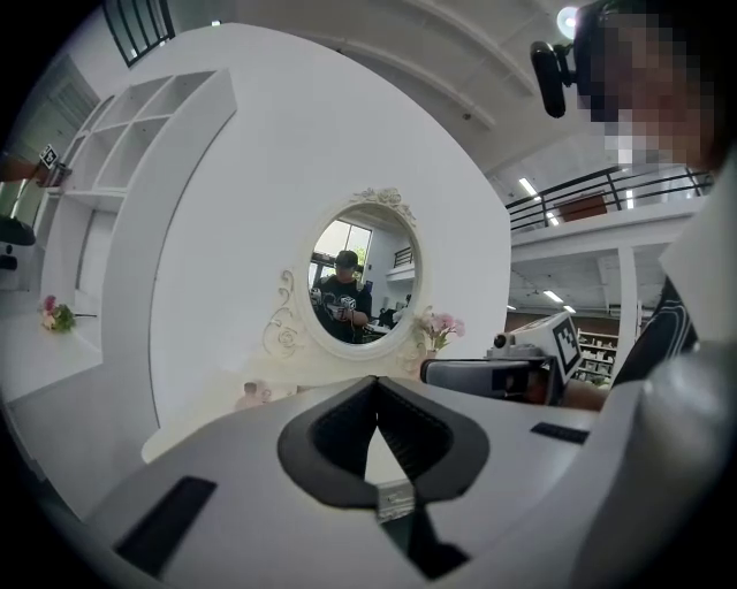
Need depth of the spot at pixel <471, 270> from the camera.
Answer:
The spot at pixel <471, 270> sits about 87.6 centimetres away.
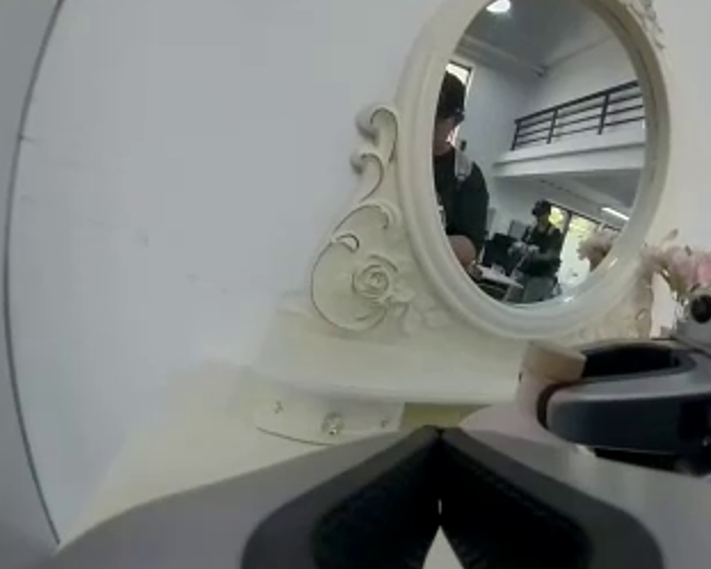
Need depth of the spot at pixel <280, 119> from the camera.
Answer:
The spot at pixel <280, 119> sits about 45.2 centimetres away.
